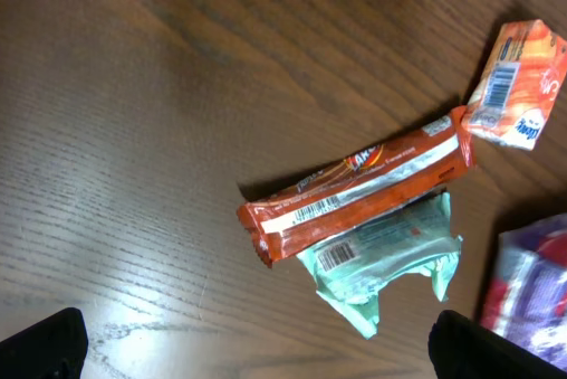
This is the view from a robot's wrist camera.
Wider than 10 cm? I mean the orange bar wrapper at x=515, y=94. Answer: no
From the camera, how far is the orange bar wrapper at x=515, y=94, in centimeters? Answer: 23.1 cm
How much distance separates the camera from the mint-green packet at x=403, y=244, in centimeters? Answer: 24.4 cm
